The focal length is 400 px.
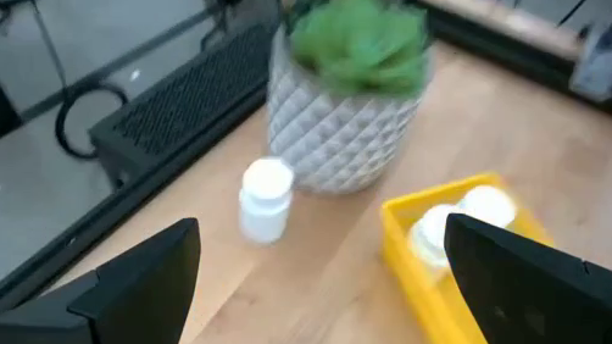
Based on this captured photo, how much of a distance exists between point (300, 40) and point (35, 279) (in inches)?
10.43

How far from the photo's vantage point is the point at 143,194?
0.336 metres

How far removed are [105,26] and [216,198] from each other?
72.57 inches

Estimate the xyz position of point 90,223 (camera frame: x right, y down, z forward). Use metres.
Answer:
(-0.175, 0.042, 0.312)

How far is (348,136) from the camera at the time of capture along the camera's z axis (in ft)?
1.016

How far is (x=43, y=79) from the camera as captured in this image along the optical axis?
5.137 ft

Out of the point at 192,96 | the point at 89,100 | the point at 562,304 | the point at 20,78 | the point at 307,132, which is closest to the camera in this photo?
the point at 562,304

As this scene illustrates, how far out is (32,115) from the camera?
1448 millimetres

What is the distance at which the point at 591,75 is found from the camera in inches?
20.61

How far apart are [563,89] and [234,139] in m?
0.443

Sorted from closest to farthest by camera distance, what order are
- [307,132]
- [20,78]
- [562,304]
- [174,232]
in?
[562,304] → [174,232] → [307,132] → [20,78]

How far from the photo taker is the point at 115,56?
1.686 m

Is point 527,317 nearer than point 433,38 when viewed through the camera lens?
Yes

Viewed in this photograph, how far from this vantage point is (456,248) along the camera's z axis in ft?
0.338

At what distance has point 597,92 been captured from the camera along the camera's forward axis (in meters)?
0.517

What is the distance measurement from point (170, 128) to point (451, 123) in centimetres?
52.2

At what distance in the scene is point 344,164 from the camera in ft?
1.104

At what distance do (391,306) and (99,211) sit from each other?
0.821 feet

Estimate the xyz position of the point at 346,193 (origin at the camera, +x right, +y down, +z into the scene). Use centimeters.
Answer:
(3.8, 2.0, 37.9)

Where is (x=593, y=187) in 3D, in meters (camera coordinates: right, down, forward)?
(0.313, 0.016, 0.447)

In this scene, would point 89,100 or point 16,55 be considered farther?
point 16,55

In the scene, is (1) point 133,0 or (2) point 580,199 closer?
(2) point 580,199

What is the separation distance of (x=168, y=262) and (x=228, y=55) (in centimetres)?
89.8
